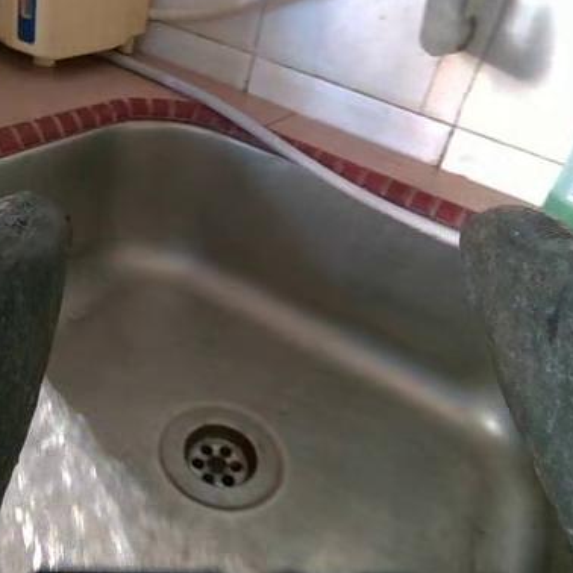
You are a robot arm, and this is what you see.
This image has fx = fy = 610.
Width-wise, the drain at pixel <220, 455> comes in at eight centimetres.
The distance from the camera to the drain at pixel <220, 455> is forty-one centimetres.
